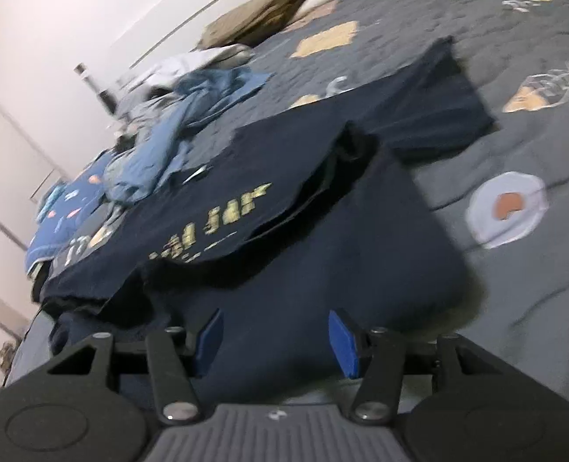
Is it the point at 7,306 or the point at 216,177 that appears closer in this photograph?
the point at 216,177

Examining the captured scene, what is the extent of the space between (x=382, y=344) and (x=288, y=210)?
0.656ft

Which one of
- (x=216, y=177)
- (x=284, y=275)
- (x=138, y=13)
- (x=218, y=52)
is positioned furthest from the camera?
(x=138, y=13)

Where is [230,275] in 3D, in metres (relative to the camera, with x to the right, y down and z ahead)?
(-0.049, 0.040, 0.295)

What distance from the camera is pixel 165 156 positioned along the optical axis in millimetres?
646

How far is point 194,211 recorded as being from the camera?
16.97 inches

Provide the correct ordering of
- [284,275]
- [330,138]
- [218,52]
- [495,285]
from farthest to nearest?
[218,52], [330,138], [284,275], [495,285]

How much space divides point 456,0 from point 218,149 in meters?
0.625

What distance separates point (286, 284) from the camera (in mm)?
257

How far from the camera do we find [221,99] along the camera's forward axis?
30.86 inches

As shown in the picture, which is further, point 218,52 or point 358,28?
point 218,52

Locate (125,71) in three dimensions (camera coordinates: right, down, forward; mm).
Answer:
(-964, -981, 1656)

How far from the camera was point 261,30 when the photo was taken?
47.38 inches

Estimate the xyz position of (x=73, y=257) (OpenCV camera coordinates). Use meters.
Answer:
(-0.519, 0.062, 0.686)

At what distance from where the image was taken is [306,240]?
274 mm

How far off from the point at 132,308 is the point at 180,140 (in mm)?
469

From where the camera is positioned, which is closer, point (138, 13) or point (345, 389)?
point (345, 389)

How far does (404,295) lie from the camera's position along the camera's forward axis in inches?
7.22

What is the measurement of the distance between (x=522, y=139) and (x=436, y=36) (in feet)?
1.055

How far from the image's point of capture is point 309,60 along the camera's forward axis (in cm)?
68.3

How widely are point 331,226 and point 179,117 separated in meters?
0.576

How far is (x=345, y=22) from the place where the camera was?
79.3cm

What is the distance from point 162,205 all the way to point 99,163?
920 millimetres
